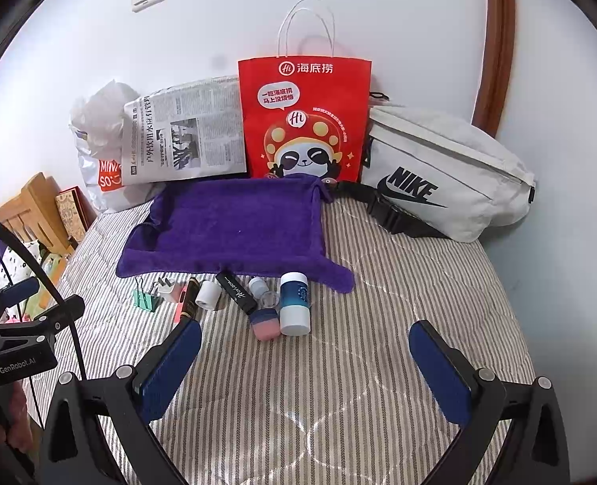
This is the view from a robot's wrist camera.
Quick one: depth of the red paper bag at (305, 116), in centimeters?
40.0

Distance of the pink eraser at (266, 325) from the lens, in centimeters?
27.9

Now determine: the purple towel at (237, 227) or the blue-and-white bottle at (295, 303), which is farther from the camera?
purple towel

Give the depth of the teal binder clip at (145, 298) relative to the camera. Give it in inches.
12.0

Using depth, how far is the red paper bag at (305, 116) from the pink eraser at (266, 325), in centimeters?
35.3

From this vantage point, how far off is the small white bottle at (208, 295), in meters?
0.300

